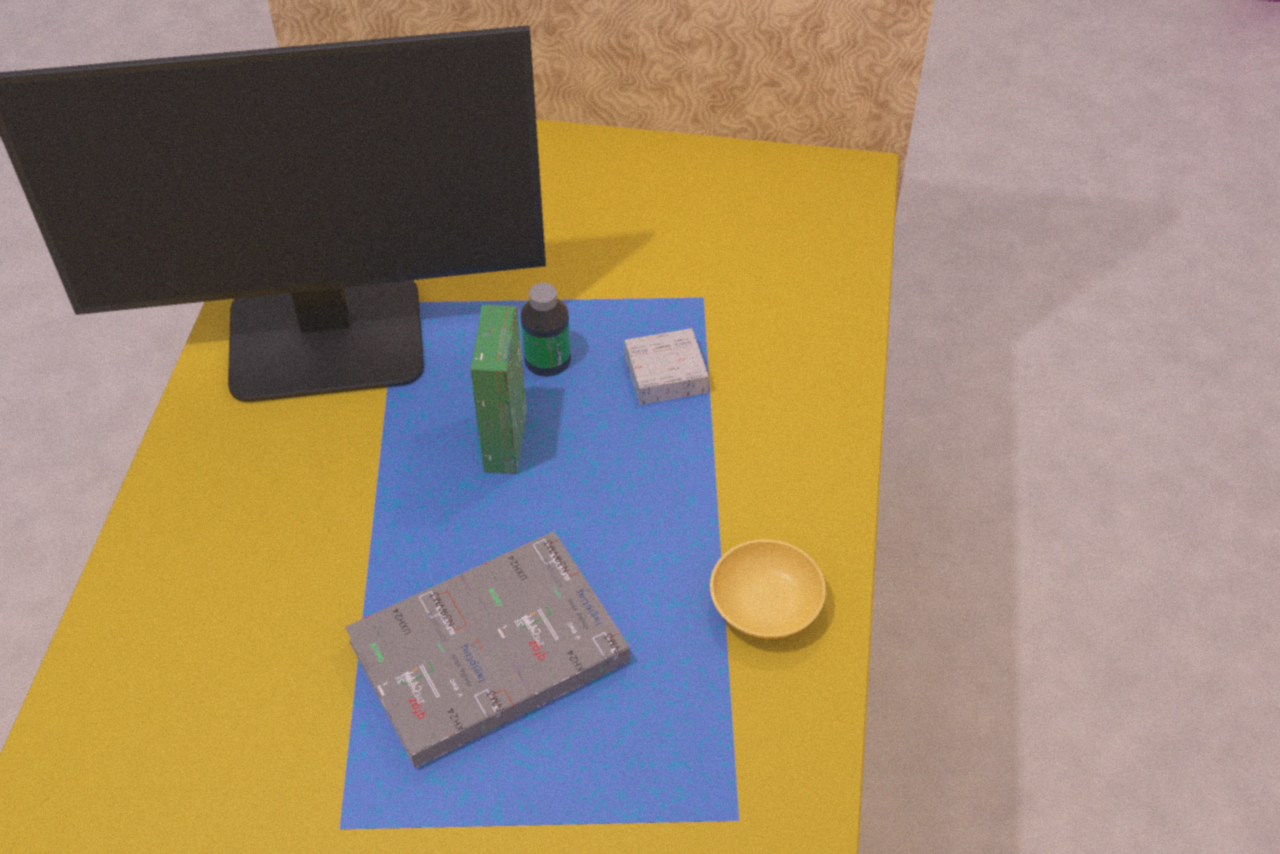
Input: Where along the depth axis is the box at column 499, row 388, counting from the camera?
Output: about 153 centimetres
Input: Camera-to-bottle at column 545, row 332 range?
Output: about 167 centimetres
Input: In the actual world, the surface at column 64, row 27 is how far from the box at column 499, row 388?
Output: about 215 centimetres
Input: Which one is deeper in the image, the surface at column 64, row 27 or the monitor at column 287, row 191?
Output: the surface at column 64, row 27
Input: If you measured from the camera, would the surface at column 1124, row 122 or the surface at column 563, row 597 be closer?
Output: the surface at column 563, row 597
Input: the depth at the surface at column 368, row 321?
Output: about 176 centimetres
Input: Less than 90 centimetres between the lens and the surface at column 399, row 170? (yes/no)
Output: no
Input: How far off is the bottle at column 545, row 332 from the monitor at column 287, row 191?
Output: about 31 centimetres
